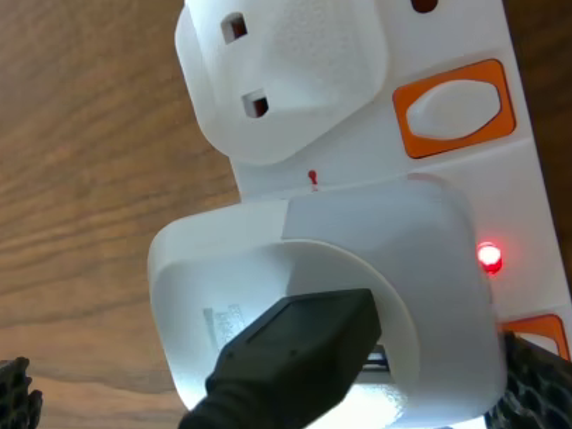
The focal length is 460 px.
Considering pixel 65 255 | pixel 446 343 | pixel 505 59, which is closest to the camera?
pixel 446 343

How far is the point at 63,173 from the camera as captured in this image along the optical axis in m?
0.173

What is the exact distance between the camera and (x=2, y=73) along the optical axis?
0.574 feet

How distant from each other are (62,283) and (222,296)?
13.5 centimetres

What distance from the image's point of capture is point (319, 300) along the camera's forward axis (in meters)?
0.072

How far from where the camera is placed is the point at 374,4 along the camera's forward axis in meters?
0.091

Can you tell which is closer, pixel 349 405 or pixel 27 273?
pixel 349 405

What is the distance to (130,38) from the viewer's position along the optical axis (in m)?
0.148

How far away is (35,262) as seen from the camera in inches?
7.54

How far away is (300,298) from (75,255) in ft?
0.456

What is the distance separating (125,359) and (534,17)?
175 millimetres

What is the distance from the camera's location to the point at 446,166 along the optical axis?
0.318ft

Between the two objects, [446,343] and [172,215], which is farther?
[172,215]

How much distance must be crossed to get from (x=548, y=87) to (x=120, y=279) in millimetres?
150

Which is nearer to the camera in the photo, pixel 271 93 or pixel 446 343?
pixel 446 343

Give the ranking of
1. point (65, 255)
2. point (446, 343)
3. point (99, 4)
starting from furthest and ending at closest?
point (65, 255) > point (99, 4) > point (446, 343)

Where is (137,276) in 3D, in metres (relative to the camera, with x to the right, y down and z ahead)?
(-0.057, 0.024, 0.169)

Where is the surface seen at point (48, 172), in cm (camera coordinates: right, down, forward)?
(-9.7, -1.7, 17.6)

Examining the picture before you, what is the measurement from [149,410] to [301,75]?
0.496ft

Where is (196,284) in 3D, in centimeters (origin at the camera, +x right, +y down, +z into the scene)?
(-1.7, 1.3, 8.5)

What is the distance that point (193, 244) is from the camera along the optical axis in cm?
8.7

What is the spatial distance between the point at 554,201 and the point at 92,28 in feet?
0.490

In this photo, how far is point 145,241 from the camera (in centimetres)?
16.4
